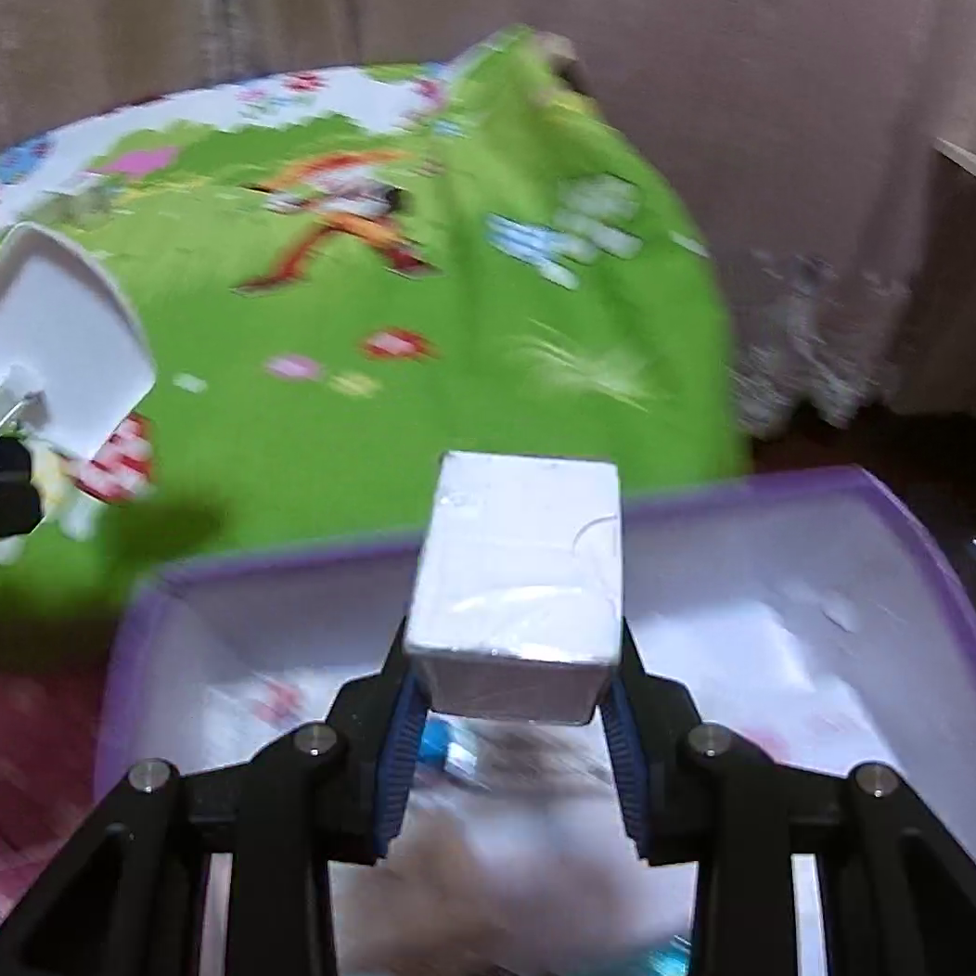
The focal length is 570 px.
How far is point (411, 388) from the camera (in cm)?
24.8
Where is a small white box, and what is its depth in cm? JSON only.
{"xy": [519, 588], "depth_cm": 8.9}
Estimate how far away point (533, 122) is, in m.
0.338
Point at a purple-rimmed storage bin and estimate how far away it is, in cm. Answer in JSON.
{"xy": [854, 588], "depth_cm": 24.5}
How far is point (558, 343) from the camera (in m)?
0.266
